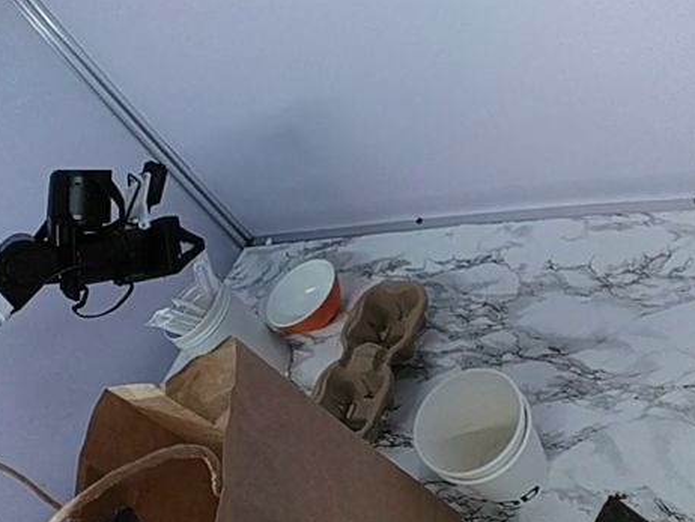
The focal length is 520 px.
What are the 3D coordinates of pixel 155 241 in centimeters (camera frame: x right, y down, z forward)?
(-22.5, -2.4, 58.2)

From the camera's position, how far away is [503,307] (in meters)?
0.575

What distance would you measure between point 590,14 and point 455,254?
0.357m

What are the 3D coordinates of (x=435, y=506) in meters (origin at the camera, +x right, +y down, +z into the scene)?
(0.071, 0.200, 0.388)

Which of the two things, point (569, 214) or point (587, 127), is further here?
point (569, 214)

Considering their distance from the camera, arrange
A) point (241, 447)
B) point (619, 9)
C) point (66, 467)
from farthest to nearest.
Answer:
point (66, 467), point (619, 9), point (241, 447)

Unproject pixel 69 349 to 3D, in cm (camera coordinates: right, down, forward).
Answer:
(-48.5, 15.0, 80.8)

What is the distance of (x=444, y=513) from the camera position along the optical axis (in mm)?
402

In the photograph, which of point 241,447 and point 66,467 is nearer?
point 241,447

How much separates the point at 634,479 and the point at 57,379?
853 millimetres

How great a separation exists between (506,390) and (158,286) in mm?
764

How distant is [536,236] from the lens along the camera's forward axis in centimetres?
61.9

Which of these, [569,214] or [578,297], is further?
[569,214]

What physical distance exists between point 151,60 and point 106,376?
0.555m

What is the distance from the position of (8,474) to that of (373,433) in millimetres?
650

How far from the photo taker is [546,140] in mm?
580

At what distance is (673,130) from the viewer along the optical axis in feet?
1.577

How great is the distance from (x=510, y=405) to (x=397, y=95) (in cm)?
41.5

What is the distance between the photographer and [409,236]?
765 millimetres

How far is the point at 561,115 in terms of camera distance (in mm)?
542

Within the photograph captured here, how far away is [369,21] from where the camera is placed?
0.562m

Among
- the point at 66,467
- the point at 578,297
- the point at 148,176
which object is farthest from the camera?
the point at 66,467

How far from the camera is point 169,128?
2.999ft
